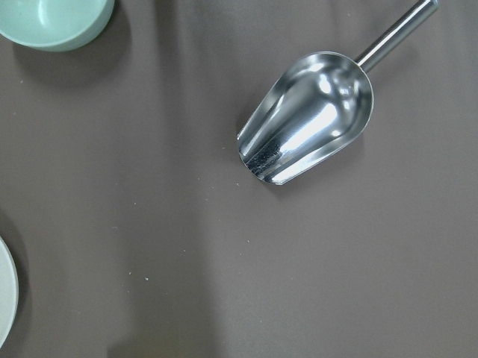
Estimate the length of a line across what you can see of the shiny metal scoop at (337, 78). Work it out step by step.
True span: about 8.1 cm
Opposite edges: (312, 53), (371, 112)
Span in pixels = sqrt((371 - 312)^2 + (112 - 53)^2) = 83 px
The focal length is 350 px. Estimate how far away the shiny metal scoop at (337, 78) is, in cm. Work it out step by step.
Distance from the camera = focal length * true span / span in pixels = 350 * 8.1 / 83 = 34.2 cm
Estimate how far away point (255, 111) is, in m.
0.353
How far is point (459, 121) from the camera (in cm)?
37.3
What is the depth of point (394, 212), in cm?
37.1
